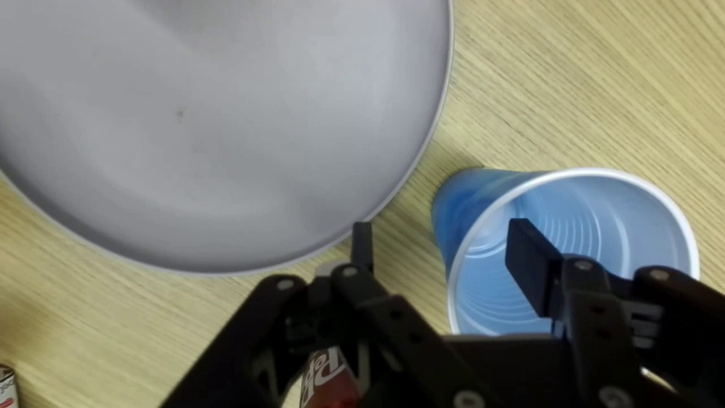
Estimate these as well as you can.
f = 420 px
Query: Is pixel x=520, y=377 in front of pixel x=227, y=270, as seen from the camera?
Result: yes
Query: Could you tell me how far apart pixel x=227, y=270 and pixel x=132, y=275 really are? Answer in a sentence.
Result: It comes to 6.3cm.
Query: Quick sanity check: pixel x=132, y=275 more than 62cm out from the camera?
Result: no
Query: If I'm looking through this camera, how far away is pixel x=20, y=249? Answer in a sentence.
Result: It's 25.0cm away.
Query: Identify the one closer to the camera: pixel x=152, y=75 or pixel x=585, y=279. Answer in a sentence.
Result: I'd say pixel x=585, y=279.
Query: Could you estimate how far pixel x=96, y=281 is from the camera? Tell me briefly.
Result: Approximately 25.8cm.
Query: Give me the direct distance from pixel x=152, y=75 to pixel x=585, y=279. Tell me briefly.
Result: approx 23.0cm
